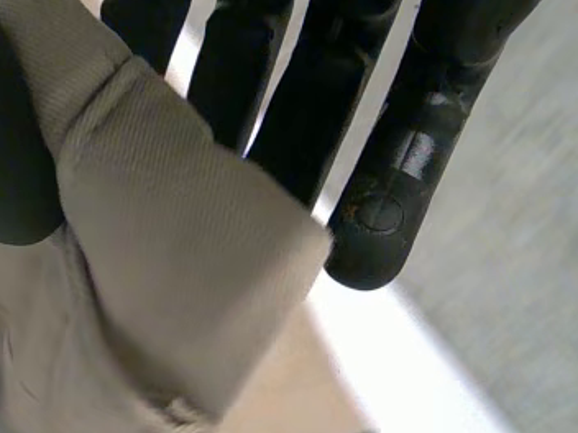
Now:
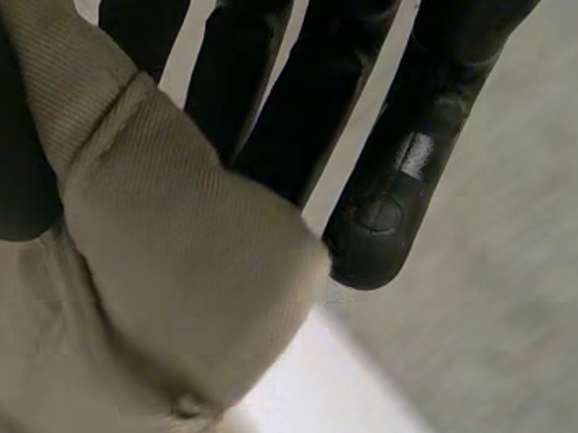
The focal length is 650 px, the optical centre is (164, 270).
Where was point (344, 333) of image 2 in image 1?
[415, 313]
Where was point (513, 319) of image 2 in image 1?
out of view
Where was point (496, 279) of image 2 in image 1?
out of view
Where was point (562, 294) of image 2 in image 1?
out of view
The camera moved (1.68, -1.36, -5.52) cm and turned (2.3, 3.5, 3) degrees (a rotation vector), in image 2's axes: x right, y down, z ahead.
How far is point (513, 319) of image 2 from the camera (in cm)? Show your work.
Same point in image 1: out of view, so can't triangulate
Estimated depth ≈ 65.0 cm
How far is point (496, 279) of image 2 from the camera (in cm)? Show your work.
Same point in image 1: out of view, so can't triangulate
Estimated depth ≈ 65.0 cm
